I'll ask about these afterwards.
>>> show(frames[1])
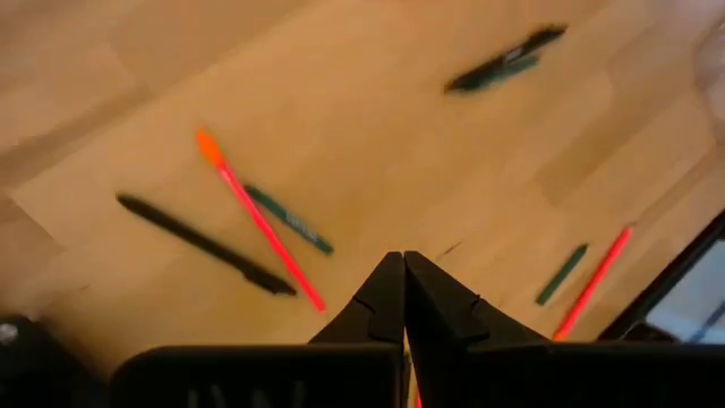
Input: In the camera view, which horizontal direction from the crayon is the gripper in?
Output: left
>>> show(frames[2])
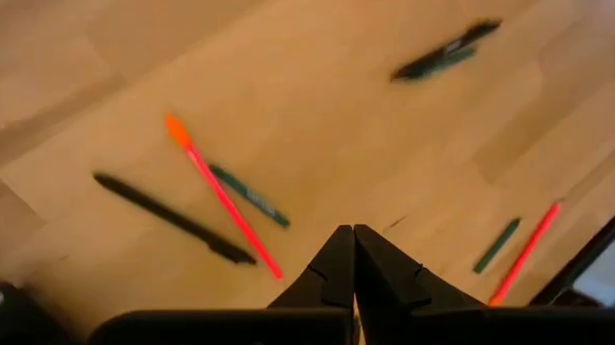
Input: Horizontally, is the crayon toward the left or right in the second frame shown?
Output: right
